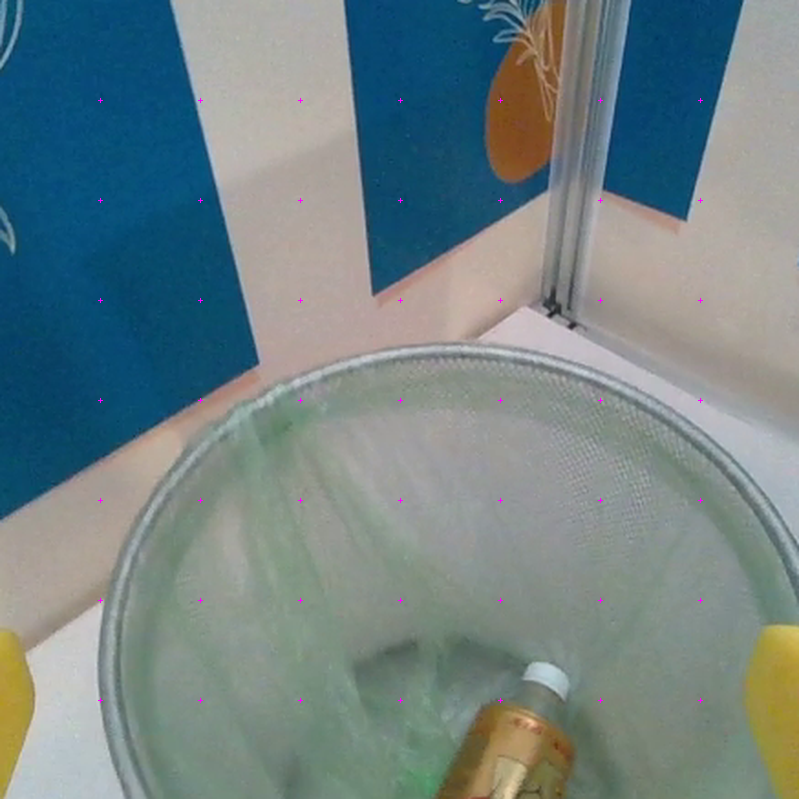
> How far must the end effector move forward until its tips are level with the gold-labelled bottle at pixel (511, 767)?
Around 21.3 cm to go.
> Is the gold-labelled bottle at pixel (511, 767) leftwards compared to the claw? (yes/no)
no
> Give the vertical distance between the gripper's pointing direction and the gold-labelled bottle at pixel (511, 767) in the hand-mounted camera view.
Approximately 30.2 cm down.
